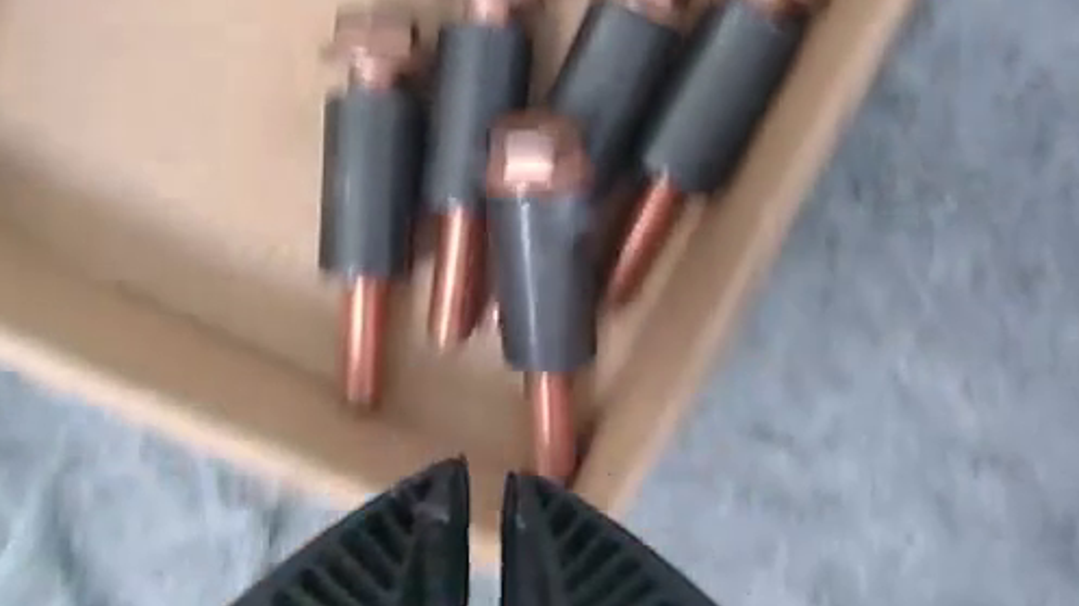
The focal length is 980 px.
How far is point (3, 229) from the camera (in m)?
0.20
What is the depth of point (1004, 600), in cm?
21.3
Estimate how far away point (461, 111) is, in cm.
18.8
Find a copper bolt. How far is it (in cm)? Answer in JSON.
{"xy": [661, 205], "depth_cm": 19.8}
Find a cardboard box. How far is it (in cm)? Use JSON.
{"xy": [92, 1], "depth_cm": 20.1}
